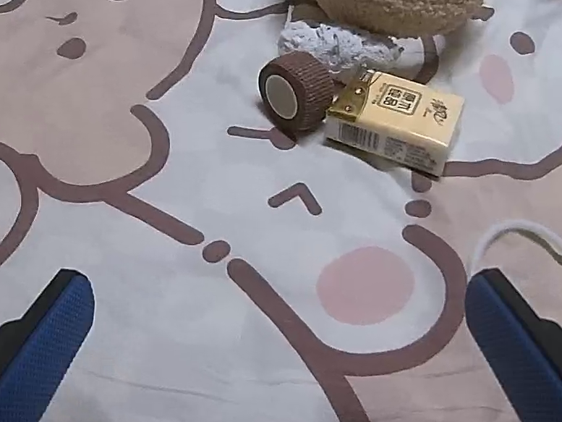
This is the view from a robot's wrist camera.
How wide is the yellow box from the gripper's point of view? ~7.2 cm.
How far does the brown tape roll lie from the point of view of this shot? ~25.7 cm.
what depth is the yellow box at ~24.2 cm.
